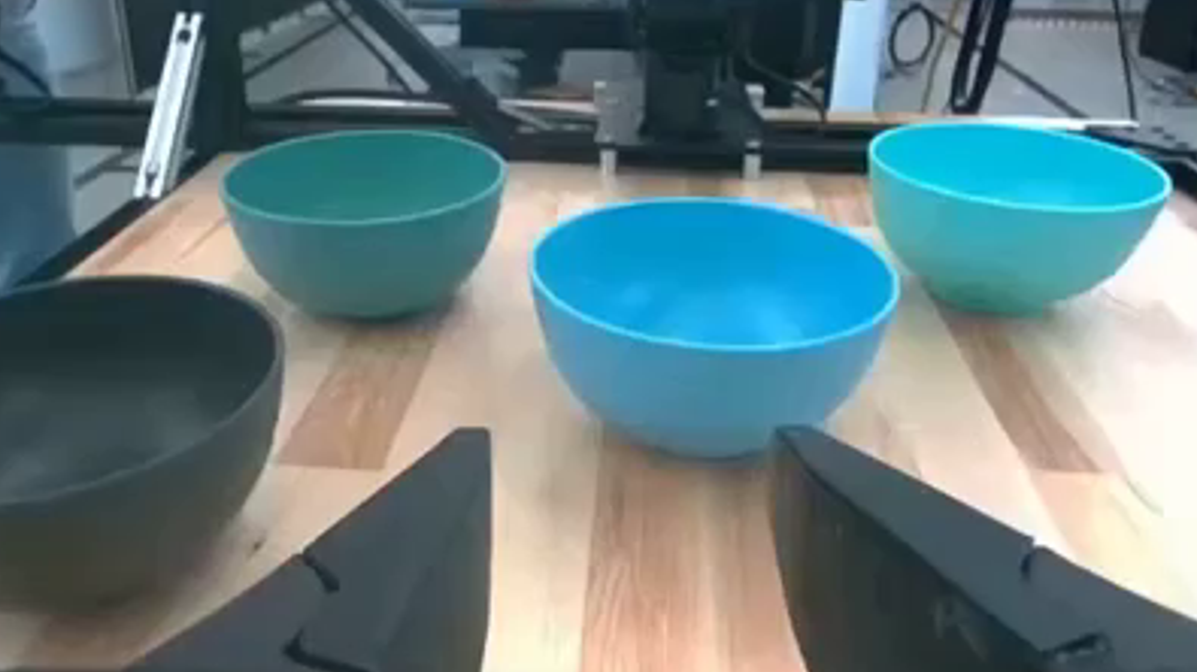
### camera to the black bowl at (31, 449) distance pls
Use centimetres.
It's about 36.6 cm away.

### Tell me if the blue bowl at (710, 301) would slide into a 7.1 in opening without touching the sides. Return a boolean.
True

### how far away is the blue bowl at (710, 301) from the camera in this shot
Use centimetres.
Around 47.9 cm.

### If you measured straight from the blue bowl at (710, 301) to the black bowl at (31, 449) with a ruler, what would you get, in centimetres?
Looks like 30.1 cm.

